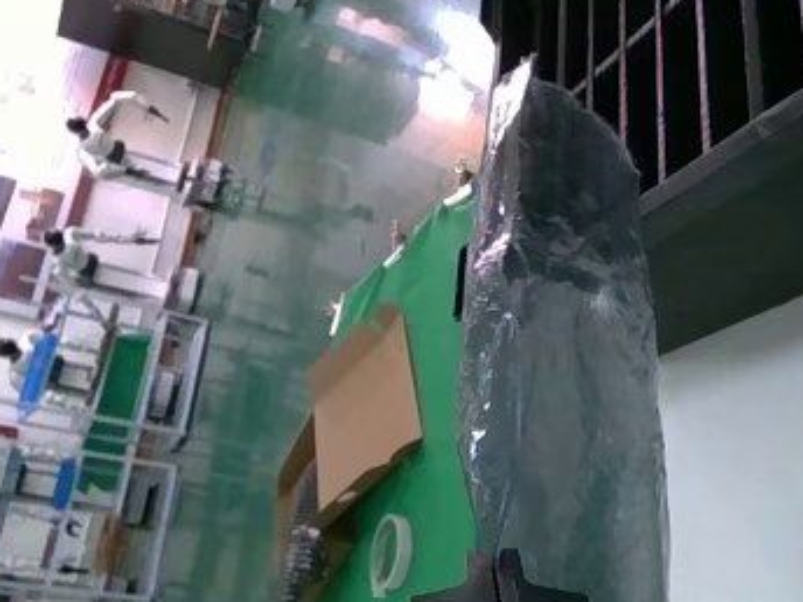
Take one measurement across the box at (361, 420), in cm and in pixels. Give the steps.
Actual span ≈ 32.1 cm
Endpoints: (324, 537), (397, 308)
Span in the image = √((397 − 324)² + (537 − 308)²) = 240 px
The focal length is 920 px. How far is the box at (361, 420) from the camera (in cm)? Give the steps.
Distance from the camera = focal length × actual span / span in the image = 920 × 32.1 / 240 = 123.0 cm
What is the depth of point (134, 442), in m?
6.045
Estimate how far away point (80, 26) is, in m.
8.009
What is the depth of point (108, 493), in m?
6.017
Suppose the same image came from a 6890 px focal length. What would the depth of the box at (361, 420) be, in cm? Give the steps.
Distance from the camera = focal length × actual span / span in the image = 6890 × 32.1 / 240 = 921.5 cm
